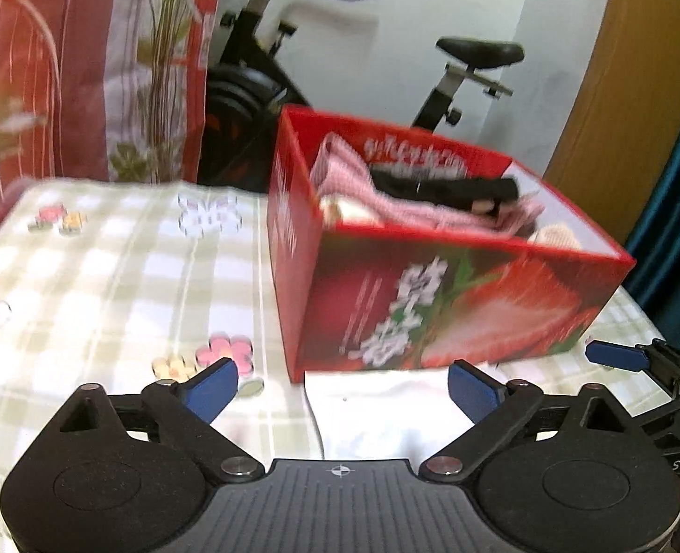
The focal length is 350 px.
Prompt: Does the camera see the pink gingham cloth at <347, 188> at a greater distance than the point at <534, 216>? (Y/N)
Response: N.

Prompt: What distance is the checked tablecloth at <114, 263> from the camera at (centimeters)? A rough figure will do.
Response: 28 centimetres.

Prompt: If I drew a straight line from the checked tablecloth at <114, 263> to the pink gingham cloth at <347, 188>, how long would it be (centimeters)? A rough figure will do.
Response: 22 centimetres.

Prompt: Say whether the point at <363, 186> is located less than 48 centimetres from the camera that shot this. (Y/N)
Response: Y.

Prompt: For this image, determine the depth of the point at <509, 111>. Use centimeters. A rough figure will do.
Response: 96 centimetres.

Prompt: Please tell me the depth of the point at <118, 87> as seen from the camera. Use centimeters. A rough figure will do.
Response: 46 centimetres.

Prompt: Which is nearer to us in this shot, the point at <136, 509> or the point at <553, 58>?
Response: The point at <136, 509>.

